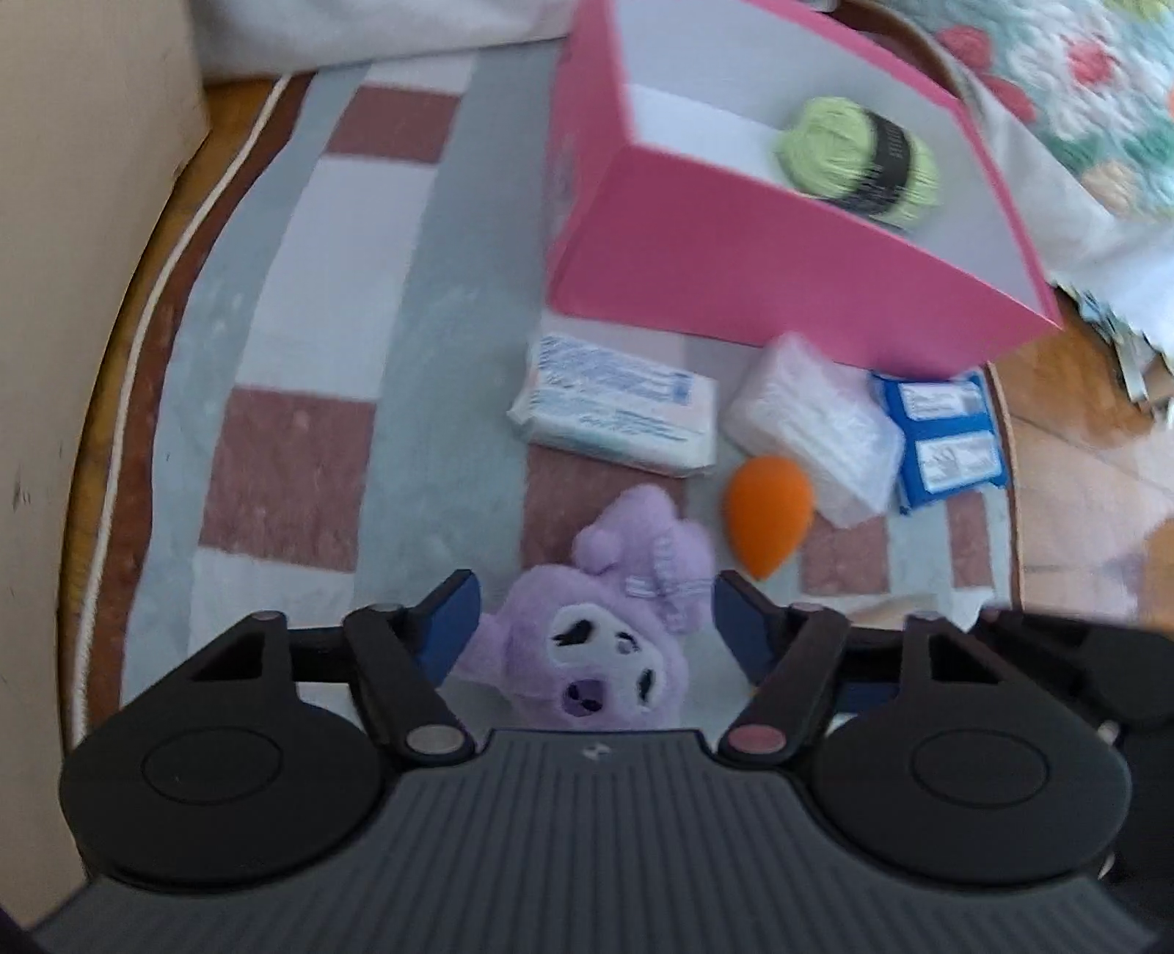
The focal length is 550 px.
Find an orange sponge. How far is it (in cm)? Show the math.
Location: (767, 514)
Opposite edges: (729, 546), (804, 472)
Size in pixels = √((804 − 729)² + (546 − 472)²) = 105 px
True size ≈ 4.6 cm
Depth = focal length × true size / size in pixels = 550 × 4.6 / 105 = 24.1 cm
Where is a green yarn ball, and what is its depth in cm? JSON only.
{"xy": [859, 158], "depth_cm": 28.3}
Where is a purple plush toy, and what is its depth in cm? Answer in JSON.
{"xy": [602, 632], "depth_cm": 15.7}
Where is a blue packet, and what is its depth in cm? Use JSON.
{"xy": [947, 441], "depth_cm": 29.3}
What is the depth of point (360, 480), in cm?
19.9
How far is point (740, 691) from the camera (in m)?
0.223
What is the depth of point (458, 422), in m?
0.218
